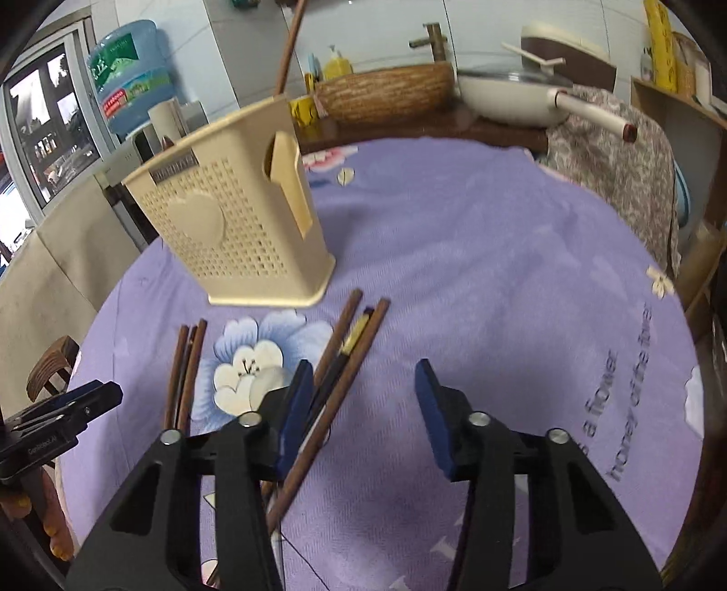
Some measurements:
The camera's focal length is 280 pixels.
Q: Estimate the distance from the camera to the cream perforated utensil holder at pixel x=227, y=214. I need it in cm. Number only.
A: 16.6
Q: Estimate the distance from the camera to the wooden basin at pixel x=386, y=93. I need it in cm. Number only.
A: 51.3
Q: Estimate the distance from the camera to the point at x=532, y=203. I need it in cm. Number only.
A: 23.4
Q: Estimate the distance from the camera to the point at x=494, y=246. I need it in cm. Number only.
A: 21.1
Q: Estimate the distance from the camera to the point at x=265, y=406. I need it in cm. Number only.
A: 8.5
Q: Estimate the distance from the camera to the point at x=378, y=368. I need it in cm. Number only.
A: 17.2
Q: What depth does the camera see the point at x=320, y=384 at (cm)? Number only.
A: 17.1
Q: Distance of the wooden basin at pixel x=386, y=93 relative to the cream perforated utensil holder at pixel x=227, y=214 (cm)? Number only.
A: 54.6
